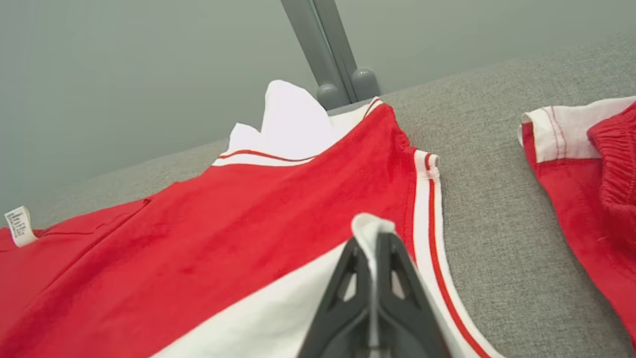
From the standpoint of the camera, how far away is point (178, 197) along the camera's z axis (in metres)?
0.301

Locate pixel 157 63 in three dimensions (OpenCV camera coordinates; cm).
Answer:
(-23.2, -16.7, 64.3)

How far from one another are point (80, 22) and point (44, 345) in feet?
1.642

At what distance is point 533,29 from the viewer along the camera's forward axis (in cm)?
54.9

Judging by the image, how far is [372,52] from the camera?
0.600 meters

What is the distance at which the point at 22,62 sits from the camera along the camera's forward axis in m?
0.658

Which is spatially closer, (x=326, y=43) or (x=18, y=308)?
(x=18, y=308)

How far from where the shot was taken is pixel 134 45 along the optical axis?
62.7cm

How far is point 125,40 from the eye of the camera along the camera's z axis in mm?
624

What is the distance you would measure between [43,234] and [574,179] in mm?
390

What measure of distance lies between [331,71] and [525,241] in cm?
47.6

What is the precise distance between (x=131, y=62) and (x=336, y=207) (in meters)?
0.521

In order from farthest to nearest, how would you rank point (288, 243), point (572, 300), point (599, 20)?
point (599, 20) > point (288, 243) > point (572, 300)

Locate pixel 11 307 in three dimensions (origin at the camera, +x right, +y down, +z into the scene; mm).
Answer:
(-207, 87, 290)

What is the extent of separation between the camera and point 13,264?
33.8cm

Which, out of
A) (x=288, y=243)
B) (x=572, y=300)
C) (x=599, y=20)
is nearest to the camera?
(x=572, y=300)

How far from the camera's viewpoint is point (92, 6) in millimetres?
595

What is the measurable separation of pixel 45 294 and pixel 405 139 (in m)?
0.247

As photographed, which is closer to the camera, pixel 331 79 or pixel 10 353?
pixel 10 353

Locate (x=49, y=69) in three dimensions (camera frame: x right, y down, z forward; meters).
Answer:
(-0.398, -0.162, 0.663)

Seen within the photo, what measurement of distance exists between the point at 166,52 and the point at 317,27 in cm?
22.1

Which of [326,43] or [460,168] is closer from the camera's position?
[460,168]

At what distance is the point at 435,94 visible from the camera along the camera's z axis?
32.9 cm
